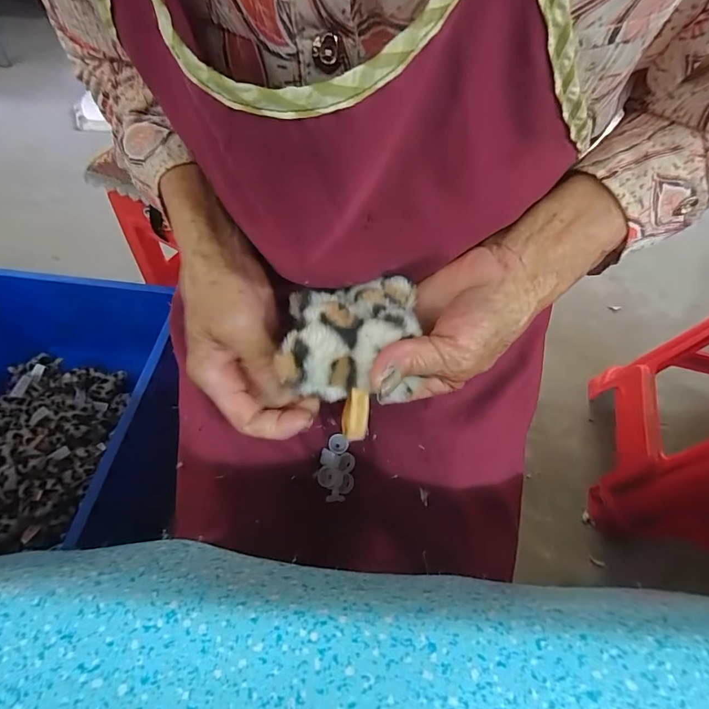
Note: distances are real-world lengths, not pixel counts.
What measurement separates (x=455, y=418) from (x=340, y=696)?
0.189 metres

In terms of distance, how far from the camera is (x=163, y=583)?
0.132 meters

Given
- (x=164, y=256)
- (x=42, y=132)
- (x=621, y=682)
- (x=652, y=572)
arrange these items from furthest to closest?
(x=42, y=132) → (x=164, y=256) → (x=652, y=572) → (x=621, y=682)

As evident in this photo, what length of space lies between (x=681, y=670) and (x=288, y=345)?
0.635ft

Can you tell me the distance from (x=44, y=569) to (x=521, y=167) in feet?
0.870

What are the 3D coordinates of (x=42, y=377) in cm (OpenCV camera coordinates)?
(-71.6, 5.4, 91.5)

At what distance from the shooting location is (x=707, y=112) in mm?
210

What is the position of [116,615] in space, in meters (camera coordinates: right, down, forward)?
(-0.073, 0.080, 0.123)

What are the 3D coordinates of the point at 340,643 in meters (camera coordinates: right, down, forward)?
(-0.004, 0.086, 0.119)

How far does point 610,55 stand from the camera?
0.161 m

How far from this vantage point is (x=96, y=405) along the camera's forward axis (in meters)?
0.879

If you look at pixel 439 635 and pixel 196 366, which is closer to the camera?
pixel 439 635

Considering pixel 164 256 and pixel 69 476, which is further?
pixel 164 256

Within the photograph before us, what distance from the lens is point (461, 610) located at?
12.8 cm

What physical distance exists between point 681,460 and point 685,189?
0.647 metres

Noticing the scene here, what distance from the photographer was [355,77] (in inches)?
4.61

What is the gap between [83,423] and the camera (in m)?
0.833

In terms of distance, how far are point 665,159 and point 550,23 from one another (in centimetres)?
14.0

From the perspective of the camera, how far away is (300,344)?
0.213 meters

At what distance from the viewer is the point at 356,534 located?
0.952ft

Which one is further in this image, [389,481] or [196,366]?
[389,481]

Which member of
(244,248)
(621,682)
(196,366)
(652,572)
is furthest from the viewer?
(652,572)

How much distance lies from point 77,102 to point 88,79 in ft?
5.678
